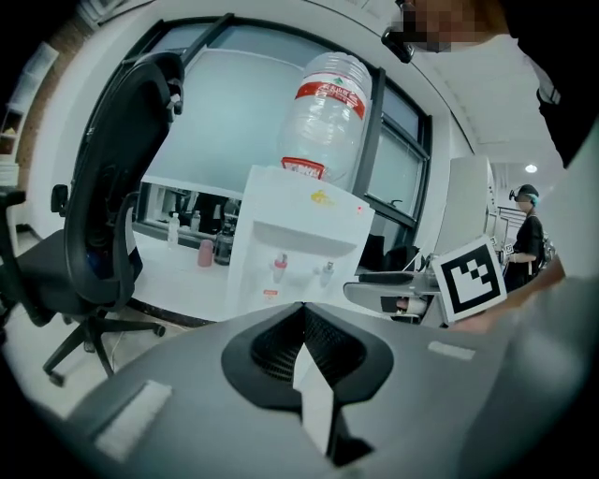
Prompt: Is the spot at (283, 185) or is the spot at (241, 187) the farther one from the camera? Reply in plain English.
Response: Comparing the spot at (283, 185) with the spot at (241, 187), the object at greater depth is the spot at (241, 187).

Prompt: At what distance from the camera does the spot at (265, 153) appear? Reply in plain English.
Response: The depth of the spot at (265, 153) is 86.6 cm.

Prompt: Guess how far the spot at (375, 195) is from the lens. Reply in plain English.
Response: The range from the camera to the spot at (375, 195) is 113.4 cm.

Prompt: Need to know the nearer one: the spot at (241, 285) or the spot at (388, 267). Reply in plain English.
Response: Checking the spot at (241, 285) against the spot at (388, 267), the one with less depth is the spot at (241, 285).

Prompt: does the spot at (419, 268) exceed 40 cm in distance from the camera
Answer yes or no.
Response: yes

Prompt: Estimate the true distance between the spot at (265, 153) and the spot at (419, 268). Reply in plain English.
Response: Going straight from the spot at (265, 153) to the spot at (419, 268) covers 156.9 cm.

